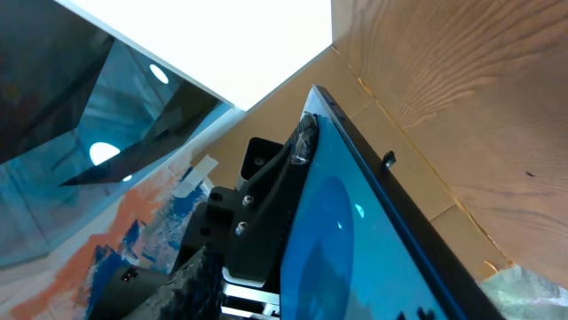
Question: Which is farther away in this picture, the surface at (510, 167) or the surface at (517, 254)?
Answer: surface at (517, 254)

Question: Depth ordering question: the surface at (91, 240) in front of the surface at (503, 264) relative to the camera? (Y/N)
Answer: N.

Question: I need to know: is the surface at (23, 205) nearer the camera than the surface at (264, 132) is? (Y/N)
Answer: N.

Question: How far is the surface at (135, 223) from me, looking through this camera (mm)? Leave out the unit.
Answer: 1003

